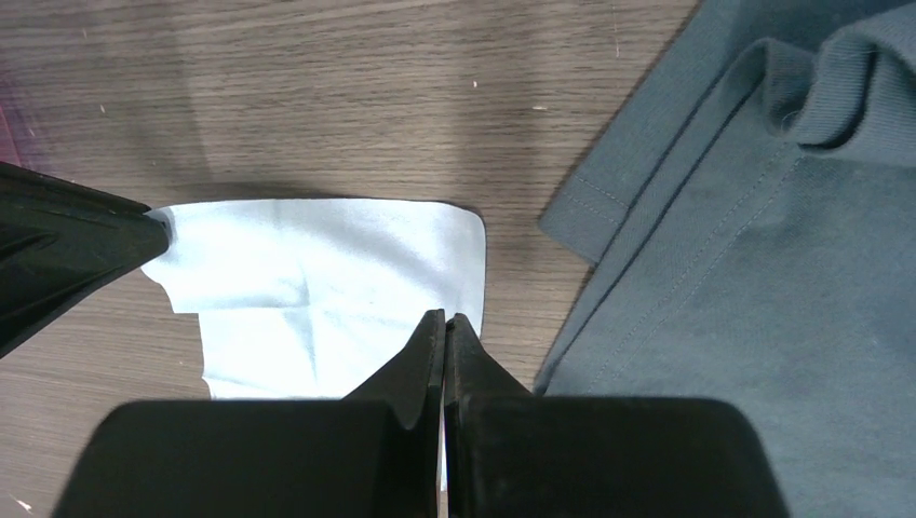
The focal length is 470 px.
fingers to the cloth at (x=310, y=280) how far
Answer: About 0.071 meters.
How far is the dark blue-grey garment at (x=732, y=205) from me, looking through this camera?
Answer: 0.137 meters or so.
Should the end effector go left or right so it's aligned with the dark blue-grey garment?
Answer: Right, no doubt.
